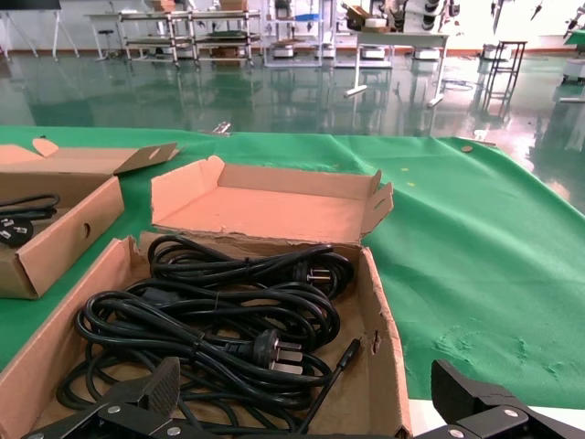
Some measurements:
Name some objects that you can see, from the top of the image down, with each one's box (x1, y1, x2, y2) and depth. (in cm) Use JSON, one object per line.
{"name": "metal shelf rack", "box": [261, 0, 325, 68], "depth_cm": 446.0}
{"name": "metal shelf rack", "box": [331, 0, 395, 69], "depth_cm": 413.5}
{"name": "metal shelf rack", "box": [190, 10, 261, 67], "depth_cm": 404.2}
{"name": "metal shelf rack", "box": [119, 11, 197, 68], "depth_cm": 450.8}
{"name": "white table", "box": [84, 13, 120, 61], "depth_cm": 464.0}
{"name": "white table", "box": [345, 32, 450, 107], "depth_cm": 280.5}
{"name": "black stool", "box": [488, 40, 527, 90], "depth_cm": 395.5}
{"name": "brown cardboard box", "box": [211, 47, 245, 66], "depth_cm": 457.1}
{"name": "brown cardboard box", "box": [0, 139, 177, 299], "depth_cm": 46.0}
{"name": "brown cardboard box", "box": [0, 156, 410, 439], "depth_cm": 44.1}
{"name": "black power cable", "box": [0, 194, 60, 248], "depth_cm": 40.4}
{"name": "black power cable", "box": [57, 236, 359, 435], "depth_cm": 29.3}
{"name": "white table", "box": [410, 400, 585, 437], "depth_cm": 24.1}

